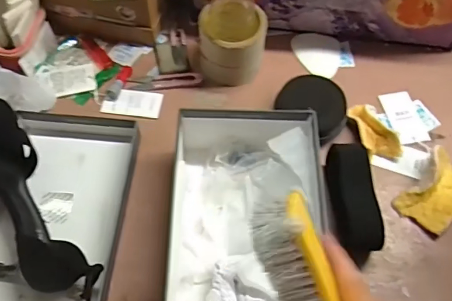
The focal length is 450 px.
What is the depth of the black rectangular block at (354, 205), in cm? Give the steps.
Edges: (333, 143), (362, 268)
Real span ≈ 14.7 cm
Apparent span = √((362 − 333)² + (268 − 143)²) = 128 px
Depth = focal length × real span ÷ apparent span = 450 × 14.7 ÷ 128 = 51.7 cm
